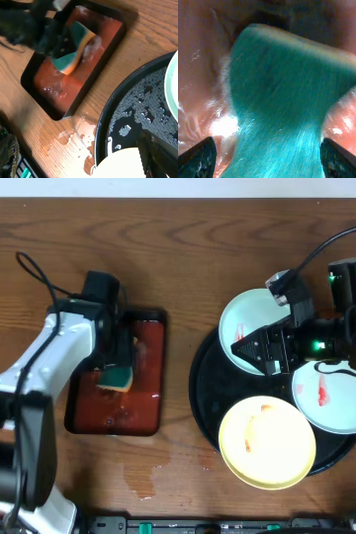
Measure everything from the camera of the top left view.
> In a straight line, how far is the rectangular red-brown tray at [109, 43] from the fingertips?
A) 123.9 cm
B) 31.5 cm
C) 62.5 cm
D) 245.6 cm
B)
